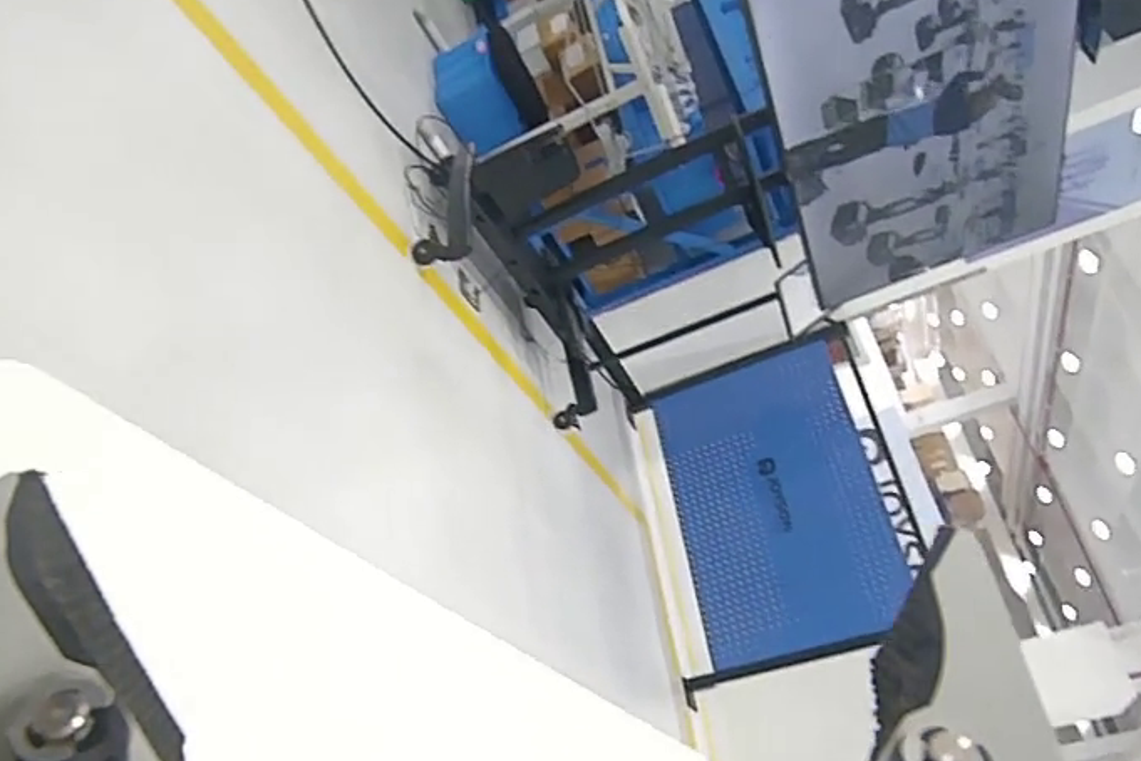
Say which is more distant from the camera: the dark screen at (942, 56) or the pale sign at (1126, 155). The pale sign.
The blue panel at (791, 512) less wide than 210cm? Yes.
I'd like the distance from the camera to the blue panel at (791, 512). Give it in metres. 3.758m.
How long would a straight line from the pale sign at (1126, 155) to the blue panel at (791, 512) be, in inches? 75.8in.
